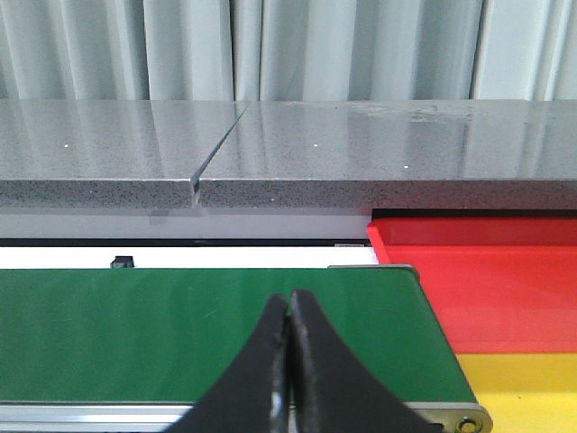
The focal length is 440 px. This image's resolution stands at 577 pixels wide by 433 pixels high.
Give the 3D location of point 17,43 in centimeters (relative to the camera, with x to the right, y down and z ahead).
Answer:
(-63.8, -38.6, 106.5)

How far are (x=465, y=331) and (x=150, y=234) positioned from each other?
394mm

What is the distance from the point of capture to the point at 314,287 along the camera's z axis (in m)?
0.363

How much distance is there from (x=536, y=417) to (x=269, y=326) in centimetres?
32.3

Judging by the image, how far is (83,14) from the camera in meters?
1.046

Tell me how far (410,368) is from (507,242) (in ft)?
1.173

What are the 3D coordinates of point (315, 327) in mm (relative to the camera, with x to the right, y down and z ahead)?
(6, 25, 92)

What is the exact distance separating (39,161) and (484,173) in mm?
589

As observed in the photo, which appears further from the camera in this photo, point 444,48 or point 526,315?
point 444,48

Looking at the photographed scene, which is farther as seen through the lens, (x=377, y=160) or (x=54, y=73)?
(x=54, y=73)

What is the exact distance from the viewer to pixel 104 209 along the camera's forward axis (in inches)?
22.22

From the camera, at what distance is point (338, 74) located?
1080 mm

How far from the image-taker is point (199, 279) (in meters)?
0.376

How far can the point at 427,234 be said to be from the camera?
1.853 ft

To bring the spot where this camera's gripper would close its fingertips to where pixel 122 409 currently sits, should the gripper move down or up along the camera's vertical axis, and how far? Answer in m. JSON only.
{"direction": "down", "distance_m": 0.083}

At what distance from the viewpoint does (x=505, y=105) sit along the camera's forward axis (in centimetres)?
99.4

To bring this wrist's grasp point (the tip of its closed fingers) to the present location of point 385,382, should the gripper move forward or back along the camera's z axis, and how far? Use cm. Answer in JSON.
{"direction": "forward", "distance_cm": 15.0}

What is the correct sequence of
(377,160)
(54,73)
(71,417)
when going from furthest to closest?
1. (54,73)
2. (377,160)
3. (71,417)

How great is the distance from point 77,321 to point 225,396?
296 millimetres

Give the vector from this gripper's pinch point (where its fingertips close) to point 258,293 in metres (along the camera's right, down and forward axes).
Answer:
(-0.025, 0.038, 0.239)

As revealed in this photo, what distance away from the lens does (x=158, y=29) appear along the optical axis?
1.042 meters

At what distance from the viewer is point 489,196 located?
53.6 centimetres

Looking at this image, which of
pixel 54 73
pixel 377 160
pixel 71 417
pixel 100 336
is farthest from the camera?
pixel 54 73

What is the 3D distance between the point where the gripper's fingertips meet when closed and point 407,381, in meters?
0.182

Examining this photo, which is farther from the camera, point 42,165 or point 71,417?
point 42,165

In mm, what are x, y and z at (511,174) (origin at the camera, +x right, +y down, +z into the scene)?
(276, -39, 547)

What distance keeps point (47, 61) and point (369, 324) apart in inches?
44.42
